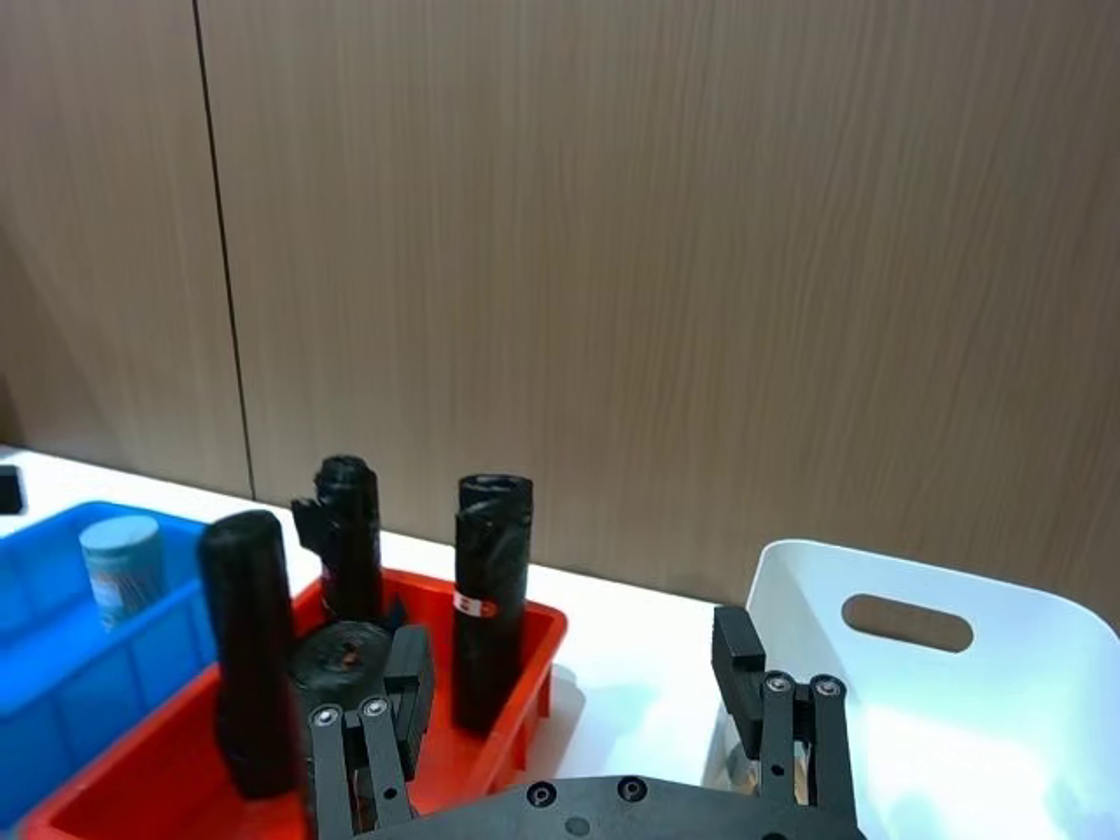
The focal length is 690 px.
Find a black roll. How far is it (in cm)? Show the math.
Pixel: (496, 503)
Edges: (480, 730), (497, 474)
Size in the image = √((497 - 480)² + (730 - 474)²) = 257 px
Physical size ≈ 16.4 cm
Distance = focal length · physical size / size in the image = 690 · 16.4 / 257 = 44.0 cm
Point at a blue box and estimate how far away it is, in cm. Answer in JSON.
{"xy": [79, 683], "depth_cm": 38.7}
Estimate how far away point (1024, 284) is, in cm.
45.5
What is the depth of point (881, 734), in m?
0.459
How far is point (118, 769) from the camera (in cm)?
32.2
